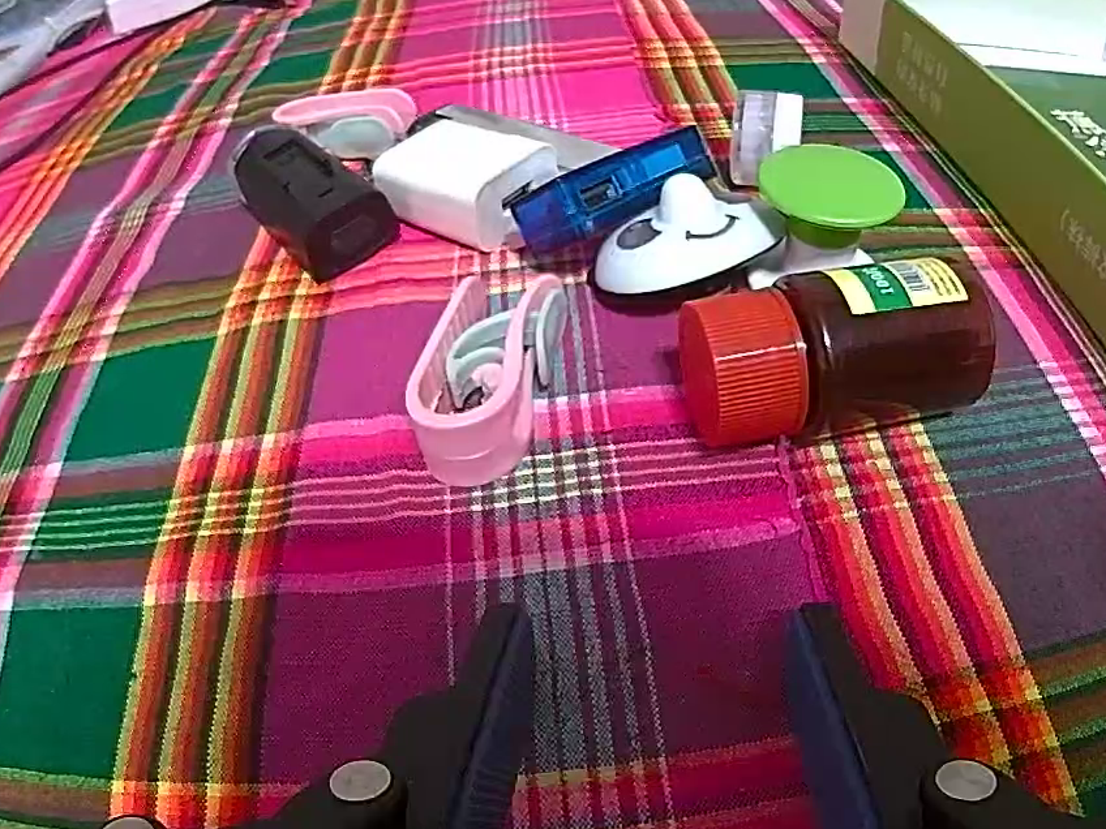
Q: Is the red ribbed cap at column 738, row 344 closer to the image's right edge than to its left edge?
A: Yes.
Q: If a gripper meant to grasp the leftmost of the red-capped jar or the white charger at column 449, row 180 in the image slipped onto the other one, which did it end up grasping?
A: The red-capped jar.
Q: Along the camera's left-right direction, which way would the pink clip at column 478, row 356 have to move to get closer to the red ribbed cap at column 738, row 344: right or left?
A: Right.
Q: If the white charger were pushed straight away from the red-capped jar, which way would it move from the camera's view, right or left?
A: Left.
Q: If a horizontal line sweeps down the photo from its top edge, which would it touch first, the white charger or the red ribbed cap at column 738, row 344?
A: The white charger.
